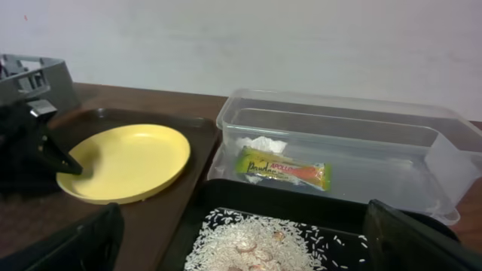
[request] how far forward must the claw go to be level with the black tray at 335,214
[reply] Counting only the direction the gripper points, the black tray at 335,214 is ahead of the jaw tips by 14.2cm.
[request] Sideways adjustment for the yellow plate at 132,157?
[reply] In the left-right direction, the yellow plate is displaced from the claw by 17.1cm to the left.
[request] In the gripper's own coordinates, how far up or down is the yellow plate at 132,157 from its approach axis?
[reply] The gripper's vertical error to the yellow plate at 132,157, expressed in its own frame, is 12.5cm down.
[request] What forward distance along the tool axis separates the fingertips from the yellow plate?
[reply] Along the gripper's pointing direction, the yellow plate lies ahead of the fingertips by 26.6cm.
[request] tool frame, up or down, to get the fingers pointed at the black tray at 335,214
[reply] To aim directly at the black tray at 335,214, the end effector must shift, in its own frame, down.
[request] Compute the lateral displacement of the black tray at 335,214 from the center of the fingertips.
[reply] Compared with the fingertips, the black tray at 335,214 sits off to the side by 10.9cm to the right.
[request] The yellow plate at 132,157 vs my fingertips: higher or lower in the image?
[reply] The yellow plate at 132,157 is higher in the image.
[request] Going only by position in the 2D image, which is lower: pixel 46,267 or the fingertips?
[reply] In the 2D image, pixel 46,267 appears lower than the fingertips.
